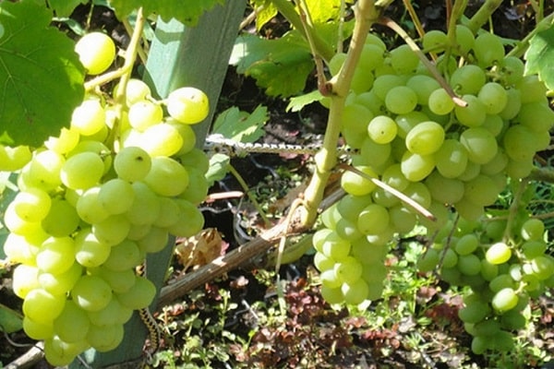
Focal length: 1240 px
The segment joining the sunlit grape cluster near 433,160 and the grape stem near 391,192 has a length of 3.4 centimeters.
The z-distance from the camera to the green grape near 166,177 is 73.0 centimeters.
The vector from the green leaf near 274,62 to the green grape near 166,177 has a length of 32.5 centimeters.
